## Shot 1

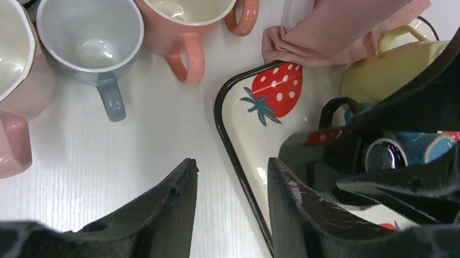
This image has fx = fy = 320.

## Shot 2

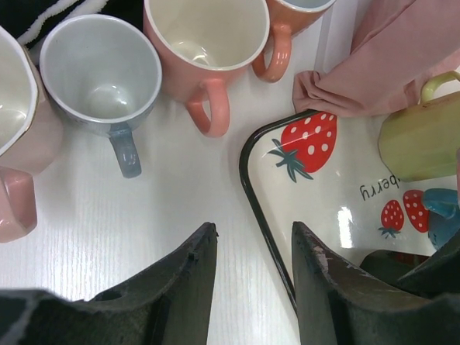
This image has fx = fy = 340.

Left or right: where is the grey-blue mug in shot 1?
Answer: left
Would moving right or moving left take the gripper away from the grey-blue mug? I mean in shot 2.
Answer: right
